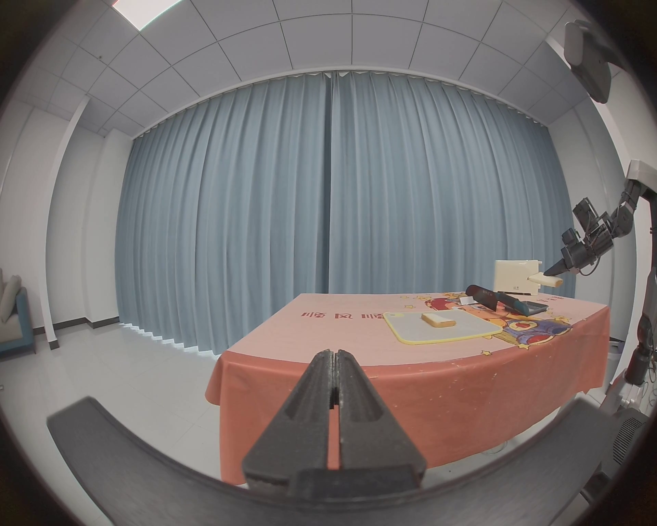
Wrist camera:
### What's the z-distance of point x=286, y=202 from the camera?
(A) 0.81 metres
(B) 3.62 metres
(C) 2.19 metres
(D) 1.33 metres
(D)

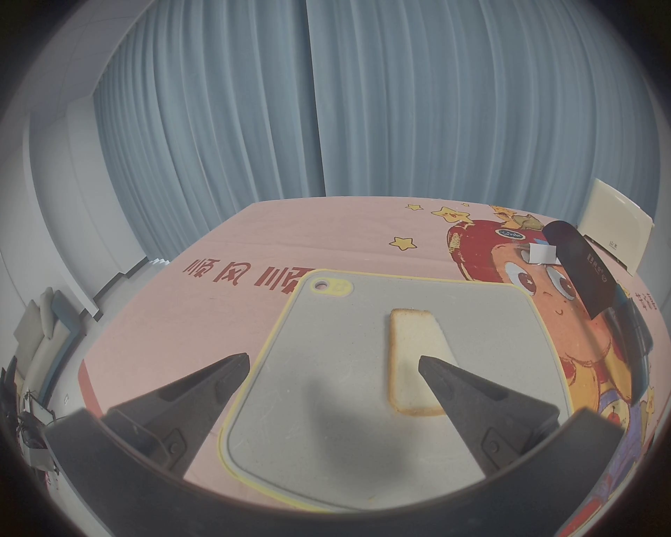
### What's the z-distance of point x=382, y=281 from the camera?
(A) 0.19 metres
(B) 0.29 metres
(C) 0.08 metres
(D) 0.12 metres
(A)

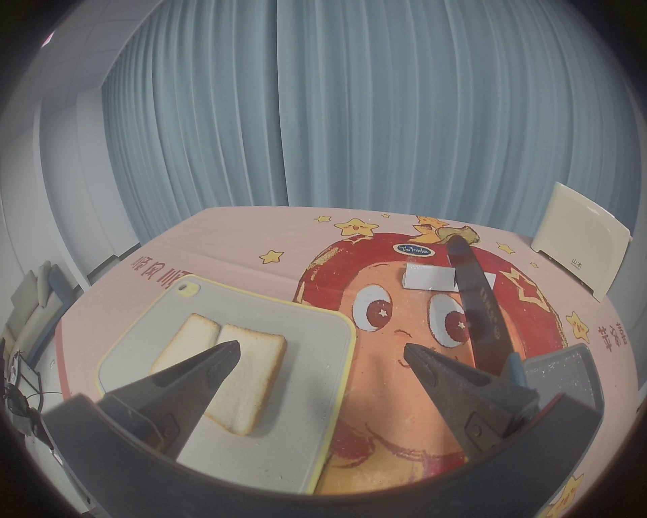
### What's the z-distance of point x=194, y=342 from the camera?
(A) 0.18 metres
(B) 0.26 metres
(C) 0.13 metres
(C)

